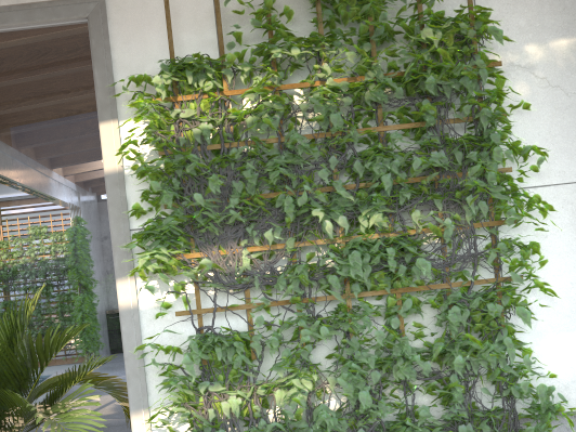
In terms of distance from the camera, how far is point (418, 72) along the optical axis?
3.88 m

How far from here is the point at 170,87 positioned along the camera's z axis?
12.8 feet

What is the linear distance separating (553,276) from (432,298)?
57 cm

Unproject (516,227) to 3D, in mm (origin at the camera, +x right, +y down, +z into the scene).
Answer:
(938, 54, 4073)

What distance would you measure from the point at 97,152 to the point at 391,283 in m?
1.32

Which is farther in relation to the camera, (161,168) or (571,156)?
(571,156)

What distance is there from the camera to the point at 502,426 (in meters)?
3.90

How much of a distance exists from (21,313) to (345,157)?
148 cm

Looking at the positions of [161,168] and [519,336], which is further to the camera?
[519,336]

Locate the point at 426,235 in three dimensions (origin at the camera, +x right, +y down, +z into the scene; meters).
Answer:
(0.55, 0.08, 3.90)

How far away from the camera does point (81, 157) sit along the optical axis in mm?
3967

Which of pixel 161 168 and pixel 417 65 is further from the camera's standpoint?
pixel 417 65

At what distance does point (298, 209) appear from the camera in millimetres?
3857

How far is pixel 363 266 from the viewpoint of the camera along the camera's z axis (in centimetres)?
381

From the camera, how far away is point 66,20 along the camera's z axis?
3964 mm

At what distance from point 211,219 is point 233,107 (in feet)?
1.46

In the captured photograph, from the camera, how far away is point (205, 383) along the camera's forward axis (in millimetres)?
3788

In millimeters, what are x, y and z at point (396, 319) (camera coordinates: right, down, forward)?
(430, 415, 3852)

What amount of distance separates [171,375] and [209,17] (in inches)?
58.1

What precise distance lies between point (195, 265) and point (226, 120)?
0.59 m

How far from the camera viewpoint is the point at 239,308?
3826 mm
